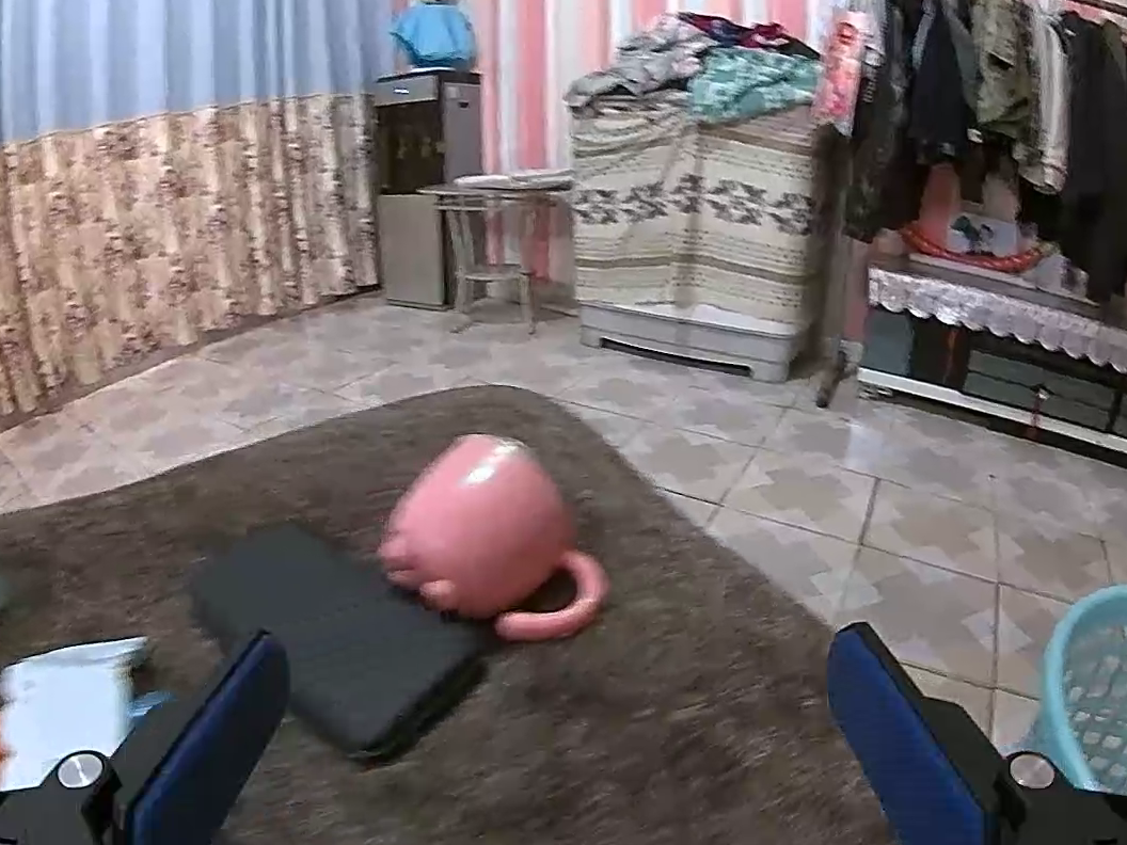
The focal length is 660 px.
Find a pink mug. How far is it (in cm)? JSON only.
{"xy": [486, 533], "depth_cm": 28.6}
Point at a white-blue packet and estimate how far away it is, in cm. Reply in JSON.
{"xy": [64, 710], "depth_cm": 18.1}
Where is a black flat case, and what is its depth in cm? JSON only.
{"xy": [331, 635], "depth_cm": 27.6}
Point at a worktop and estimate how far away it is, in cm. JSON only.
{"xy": [662, 784], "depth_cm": 22.3}
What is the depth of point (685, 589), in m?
0.318
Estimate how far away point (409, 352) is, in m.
2.256
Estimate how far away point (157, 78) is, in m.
1.815
